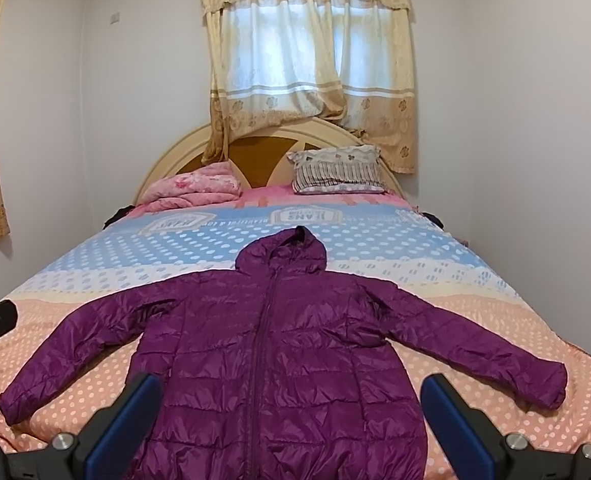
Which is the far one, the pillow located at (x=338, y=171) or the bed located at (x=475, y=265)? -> the pillow
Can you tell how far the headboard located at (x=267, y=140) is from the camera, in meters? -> 1.957 m
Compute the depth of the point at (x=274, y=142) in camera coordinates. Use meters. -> 1.961 m
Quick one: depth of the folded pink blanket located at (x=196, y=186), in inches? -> 64.5 in
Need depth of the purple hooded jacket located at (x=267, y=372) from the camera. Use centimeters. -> 37.4 cm
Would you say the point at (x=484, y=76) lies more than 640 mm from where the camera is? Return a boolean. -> true
